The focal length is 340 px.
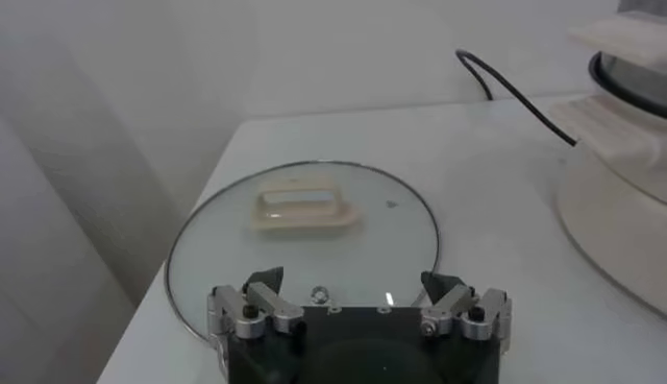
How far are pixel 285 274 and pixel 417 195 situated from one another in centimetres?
17.8

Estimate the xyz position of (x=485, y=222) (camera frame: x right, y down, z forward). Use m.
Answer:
(0.158, 0.026, 0.359)

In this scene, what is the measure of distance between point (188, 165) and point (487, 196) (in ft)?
1.836

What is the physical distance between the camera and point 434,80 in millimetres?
586

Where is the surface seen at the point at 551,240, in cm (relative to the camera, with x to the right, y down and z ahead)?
(21.0, 4.1, 32.9)

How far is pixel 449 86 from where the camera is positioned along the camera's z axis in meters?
0.591

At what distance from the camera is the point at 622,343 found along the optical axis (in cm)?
24.4

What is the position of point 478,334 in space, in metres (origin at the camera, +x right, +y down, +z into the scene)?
(0.061, 0.058, 0.144)

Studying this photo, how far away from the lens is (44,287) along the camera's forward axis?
1.678ft

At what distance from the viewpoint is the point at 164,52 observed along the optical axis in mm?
567

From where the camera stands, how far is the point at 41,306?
1.649 feet

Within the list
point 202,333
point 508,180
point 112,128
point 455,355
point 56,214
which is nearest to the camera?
point 455,355

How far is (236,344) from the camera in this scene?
0.141 metres

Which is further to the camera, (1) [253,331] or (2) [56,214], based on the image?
(2) [56,214]

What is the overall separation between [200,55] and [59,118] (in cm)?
31.0

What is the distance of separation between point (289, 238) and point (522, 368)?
22.8 cm

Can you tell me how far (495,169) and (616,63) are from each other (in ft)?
0.594

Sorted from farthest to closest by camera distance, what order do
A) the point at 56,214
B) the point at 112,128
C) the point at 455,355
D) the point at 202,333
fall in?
the point at 112,128 > the point at 56,214 > the point at 202,333 > the point at 455,355

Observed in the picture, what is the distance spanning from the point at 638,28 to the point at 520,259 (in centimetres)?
19.2

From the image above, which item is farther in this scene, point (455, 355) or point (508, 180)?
point (508, 180)

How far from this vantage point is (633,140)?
8.71 inches

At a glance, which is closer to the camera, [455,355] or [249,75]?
[455,355]

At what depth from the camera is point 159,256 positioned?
2.747 feet
